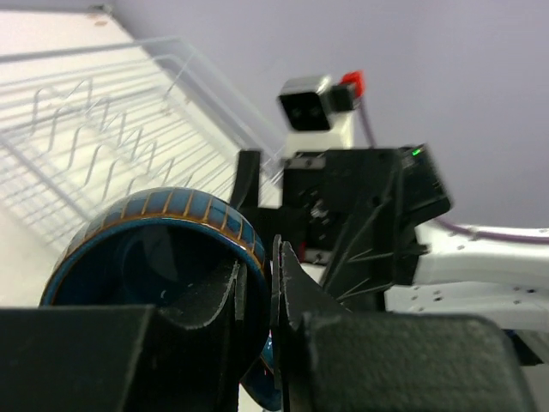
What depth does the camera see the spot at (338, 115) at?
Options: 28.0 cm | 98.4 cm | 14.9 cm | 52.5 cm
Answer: 28.0 cm
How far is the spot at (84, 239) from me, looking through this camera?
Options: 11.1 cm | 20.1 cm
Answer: 11.1 cm
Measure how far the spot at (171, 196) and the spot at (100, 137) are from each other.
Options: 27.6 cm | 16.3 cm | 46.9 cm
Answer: 46.9 cm
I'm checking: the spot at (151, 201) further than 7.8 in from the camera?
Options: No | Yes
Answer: No
